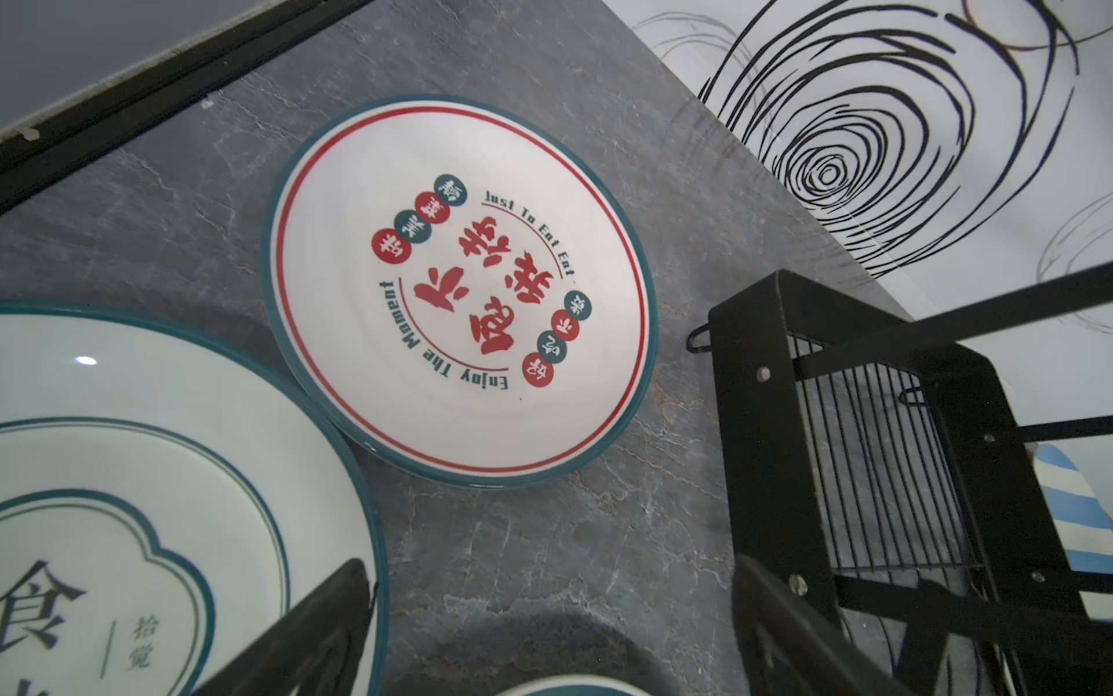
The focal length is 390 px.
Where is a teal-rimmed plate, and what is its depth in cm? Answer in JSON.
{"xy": [187, 496], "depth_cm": 13.8}
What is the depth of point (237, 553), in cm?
13.9
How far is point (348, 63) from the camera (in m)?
0.23
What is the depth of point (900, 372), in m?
0.39
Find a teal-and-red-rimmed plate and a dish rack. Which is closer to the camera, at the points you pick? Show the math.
Teal-and-red-rimmed plate: pixel (461, 308), depth ≈ 20.6 cm
Dish rack: pixel (890, 515), depth ≈ 32.0 cm
Compare the depths: 20.6 < 32.0
Answer: teal-and-red-rimmed plate
